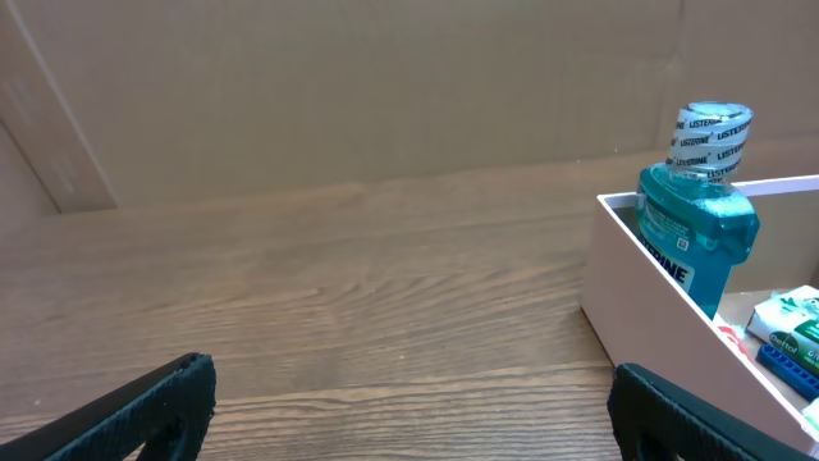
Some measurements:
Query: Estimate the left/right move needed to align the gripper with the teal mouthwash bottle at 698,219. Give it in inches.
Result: right by 5.8
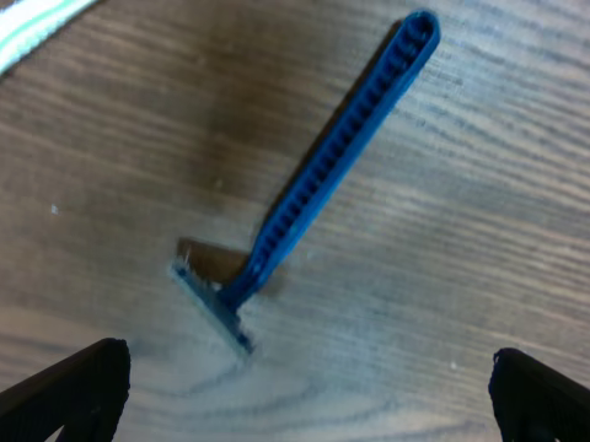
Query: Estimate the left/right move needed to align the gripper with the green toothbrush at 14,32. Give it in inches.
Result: left by 3.4
